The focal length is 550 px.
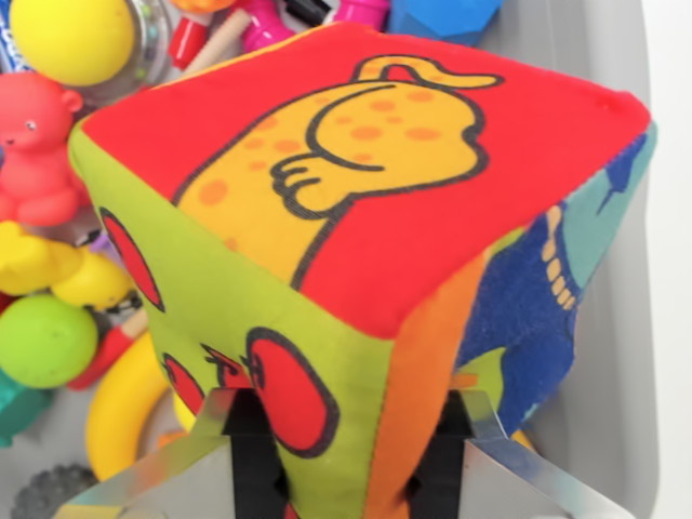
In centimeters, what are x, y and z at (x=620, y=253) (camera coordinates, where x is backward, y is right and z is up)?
(-26.0, 12.5, 0.4)

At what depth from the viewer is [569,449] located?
1.161 feet

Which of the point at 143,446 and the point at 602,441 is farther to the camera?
the point at 143,446

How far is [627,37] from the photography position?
235 millimetres

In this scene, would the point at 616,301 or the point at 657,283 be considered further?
the point at 657,283

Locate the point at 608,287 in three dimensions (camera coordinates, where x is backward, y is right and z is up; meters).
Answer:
(-0.271, 0.125, -0.012)

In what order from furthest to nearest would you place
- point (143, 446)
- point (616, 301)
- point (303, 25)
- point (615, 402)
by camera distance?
point (143, 446) → point (303, 25) → point (615, 402) → point (616, 301)

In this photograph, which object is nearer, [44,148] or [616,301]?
[616,301]

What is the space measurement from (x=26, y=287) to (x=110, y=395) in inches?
3.52

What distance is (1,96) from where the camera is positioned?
298 mm

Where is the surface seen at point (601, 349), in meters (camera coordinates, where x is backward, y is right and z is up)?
(-0.291, 0.130, -0.046)

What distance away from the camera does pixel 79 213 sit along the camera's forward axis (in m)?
0.365

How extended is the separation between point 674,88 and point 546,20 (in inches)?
2.92

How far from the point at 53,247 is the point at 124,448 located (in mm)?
158

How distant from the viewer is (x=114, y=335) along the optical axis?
37.6 cm

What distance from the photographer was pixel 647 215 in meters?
0.275

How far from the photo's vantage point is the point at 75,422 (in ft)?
1.352

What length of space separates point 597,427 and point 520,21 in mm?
230

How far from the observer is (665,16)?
27.4 centimetres

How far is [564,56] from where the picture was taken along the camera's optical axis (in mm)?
260

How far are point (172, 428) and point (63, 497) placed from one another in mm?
83

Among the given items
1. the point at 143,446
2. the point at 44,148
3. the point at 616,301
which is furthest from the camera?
the point at 143,446

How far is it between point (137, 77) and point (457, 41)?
193 millimetres
